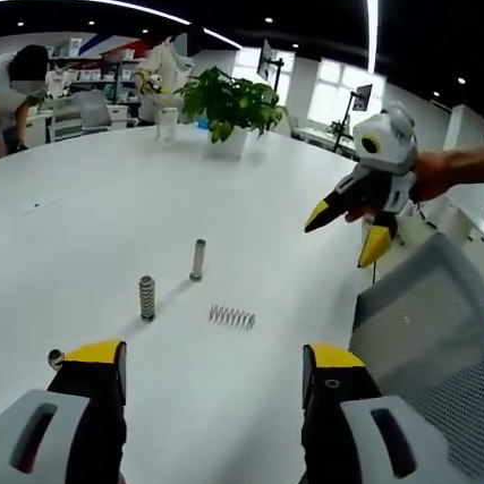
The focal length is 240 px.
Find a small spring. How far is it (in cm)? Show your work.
Position in the image: (221, 315)
Opposite edges: (209, 312), (254, 322)
Size in the image = √((254 − 209)² + (322 − 312)²) = 46 px
Physical size ≈ 5.3 cm
Distance from the camera = focal length × physical size / size in the image = 240 × 5.3 / 46 = 27.7 cm
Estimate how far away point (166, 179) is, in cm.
58.2
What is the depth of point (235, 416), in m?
0.167
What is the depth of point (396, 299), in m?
0.264
